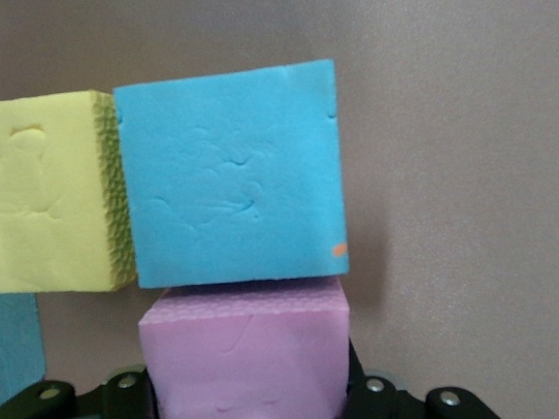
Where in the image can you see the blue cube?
[227, 173]

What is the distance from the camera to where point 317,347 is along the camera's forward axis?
0.11 meters

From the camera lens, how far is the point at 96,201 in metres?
0.12

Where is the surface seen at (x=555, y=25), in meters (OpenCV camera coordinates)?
(0.104, -0.069, 0.147)

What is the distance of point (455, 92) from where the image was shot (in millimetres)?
154

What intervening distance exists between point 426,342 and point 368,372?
0.091ft

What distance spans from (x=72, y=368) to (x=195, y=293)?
108mm

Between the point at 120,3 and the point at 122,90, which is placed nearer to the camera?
the point at 122,90

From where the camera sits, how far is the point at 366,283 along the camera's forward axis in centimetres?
16.9

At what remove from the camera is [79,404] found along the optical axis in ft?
0.37

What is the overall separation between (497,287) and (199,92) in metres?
0.14

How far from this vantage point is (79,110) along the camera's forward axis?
0.369 feet

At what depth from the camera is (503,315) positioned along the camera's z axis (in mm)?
163

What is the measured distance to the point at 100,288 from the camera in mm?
119

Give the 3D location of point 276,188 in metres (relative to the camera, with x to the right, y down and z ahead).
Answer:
(-0.001, -0.006, 0.108)

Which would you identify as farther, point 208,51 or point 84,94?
point 208,51

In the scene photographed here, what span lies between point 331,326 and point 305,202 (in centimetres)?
3.5
